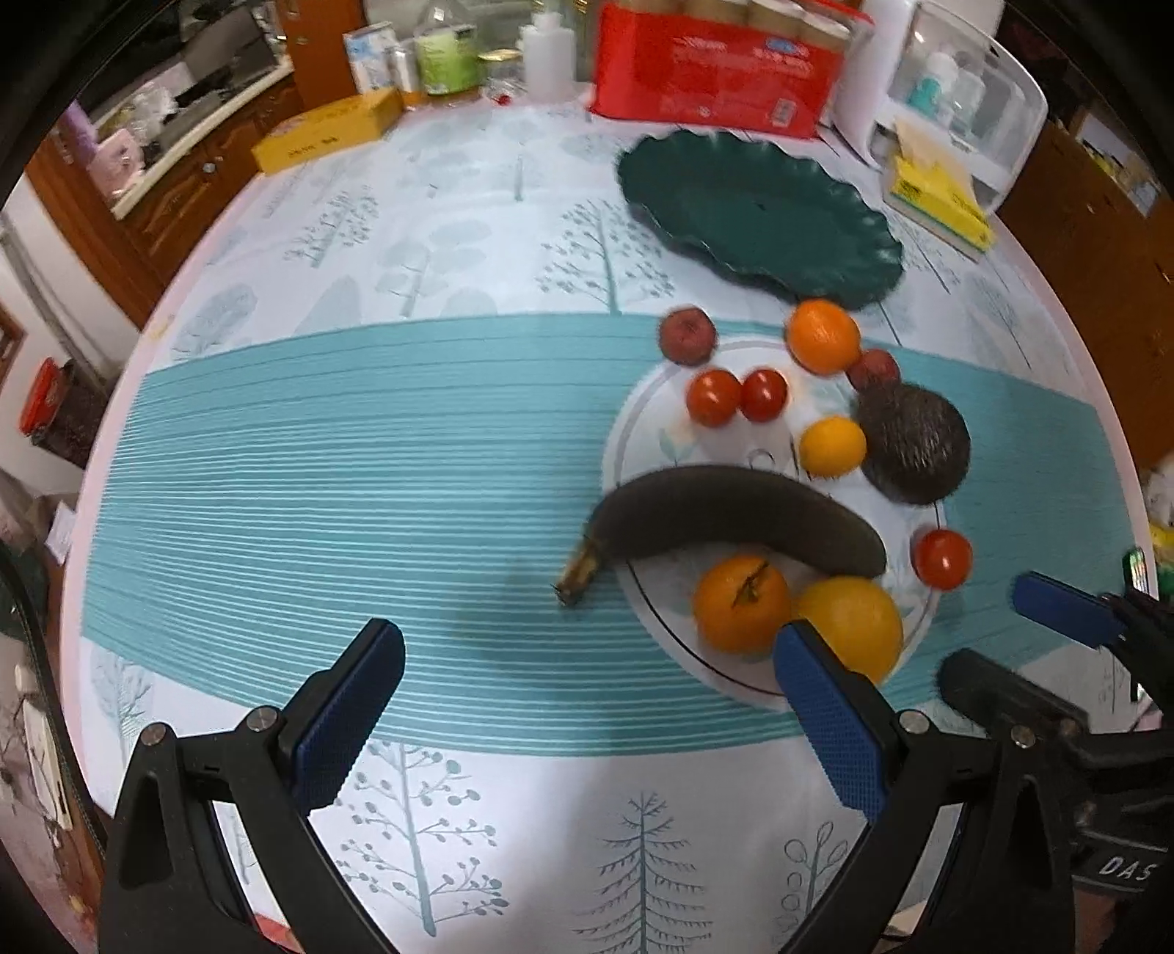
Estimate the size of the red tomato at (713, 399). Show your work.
True span: about 2.8 cm
Edges: (713, 368), (713, 427)
Span in the image = 427 - 368 = 59 px
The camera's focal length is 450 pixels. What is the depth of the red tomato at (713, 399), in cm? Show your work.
Distance = focal length * true span / span in the image = 450 * 2.8 / 59 = 21.4 cm
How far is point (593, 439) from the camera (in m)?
0.216
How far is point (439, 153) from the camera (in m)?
0.334
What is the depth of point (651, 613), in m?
0.187
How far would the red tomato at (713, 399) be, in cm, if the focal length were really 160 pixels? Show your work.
Distance = focal length * true span / span in the image = 160 * 2.8 / 59 = 7.6 cm
